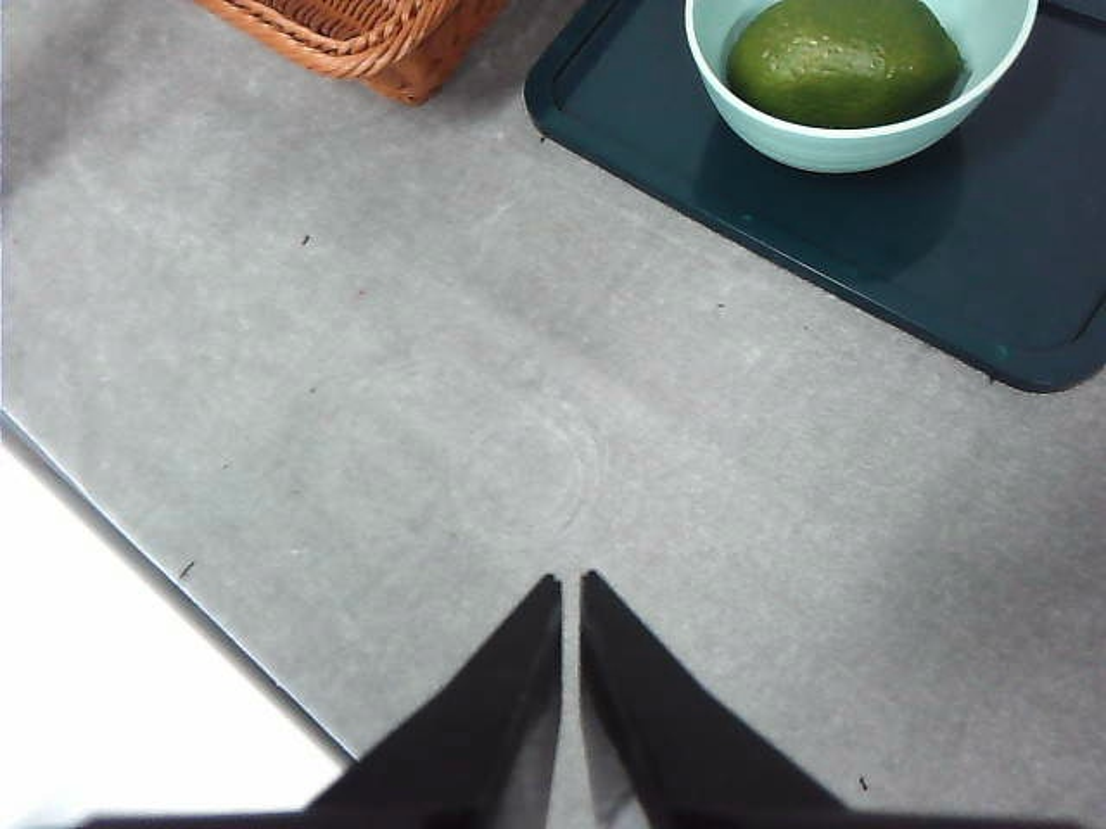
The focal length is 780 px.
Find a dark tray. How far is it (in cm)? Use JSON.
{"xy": [970, 242], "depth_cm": 30.2}
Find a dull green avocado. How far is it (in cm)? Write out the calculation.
Pixel: (842, 64)
Edges: (728, 63), (963, 63)
Apparent span = 963 - 728 = 235 px
Actual span ≈ 8.4 cm
Depth = focal length × actual span / apparent span = 780 × 8.4 / 235 = 27.9 cm
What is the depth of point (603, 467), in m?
0.307
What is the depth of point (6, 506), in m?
0.359
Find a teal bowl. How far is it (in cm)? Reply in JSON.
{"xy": [989, 30], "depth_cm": 28.4}
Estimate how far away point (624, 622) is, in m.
0.103
